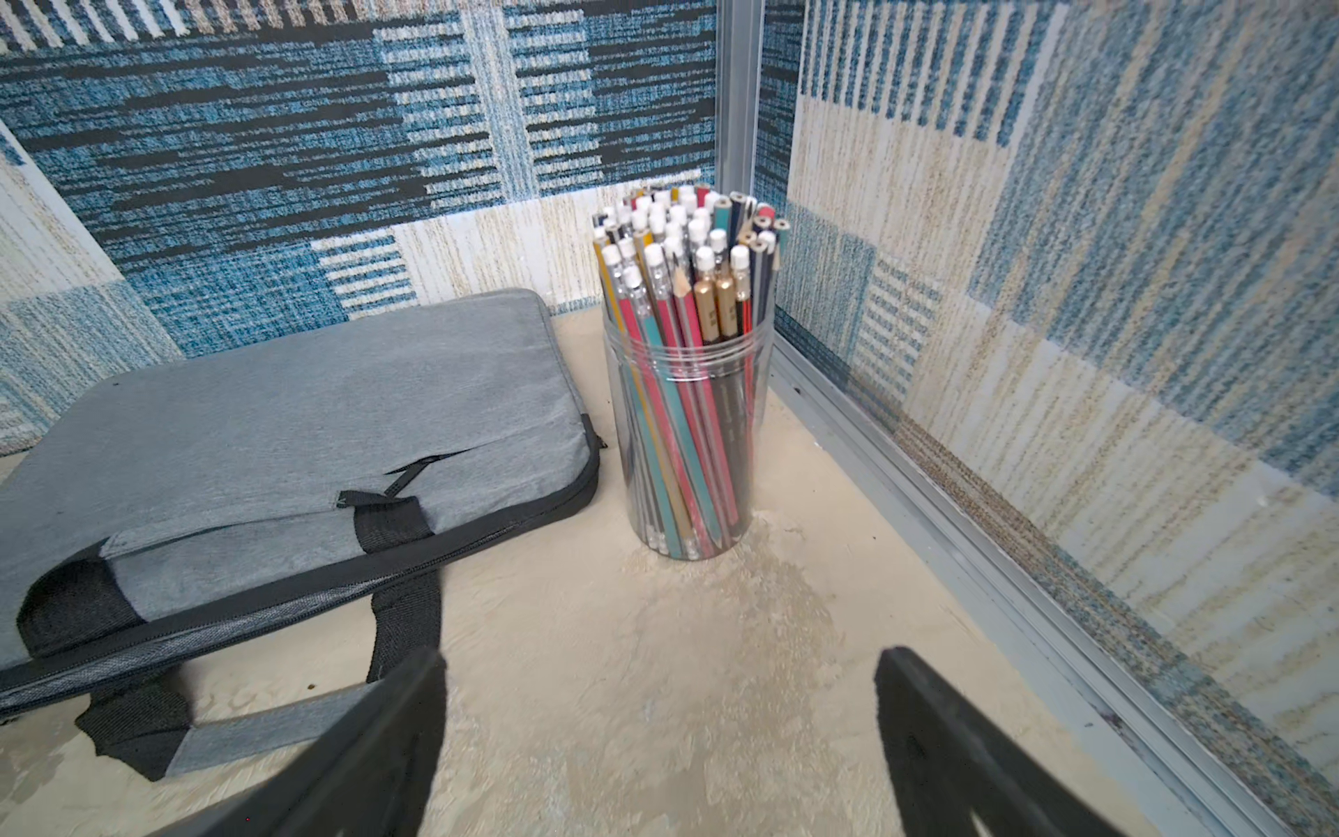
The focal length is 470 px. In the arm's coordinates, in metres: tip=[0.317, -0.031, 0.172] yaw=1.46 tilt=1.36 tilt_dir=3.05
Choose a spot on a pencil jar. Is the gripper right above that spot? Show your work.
Pencil jar: pixel (687, 434)
Where the gripper would land: below the image
Error right in the image: about 0.006 m
Error up in the image: about 0.135 m
Image right, in the arm's axes = (cos(yaw), sin(yaw)) = (cos(1.46), sin(1.46)) = (0.111, 0.994)
Image up, in the arm's axes = (-sin(yaw), cos(yaw)) = (-0.994, 0.111)
Move = error right * image right + error up * image up = 0.006 * (0.111, 0.994) + 0.135 * (-0.994, 0.111) = (-0.134, 0.021) m
Target = tip + move = (0.317, -0.031) + (-0.134, 0.021) = (0.183, -0.010) m
Distance to move = sqrt((-0.134)^2 + 0.021^2) = 0.136 m
Lined up (within 0.02 m)? 0.136 >= 0.02, so no
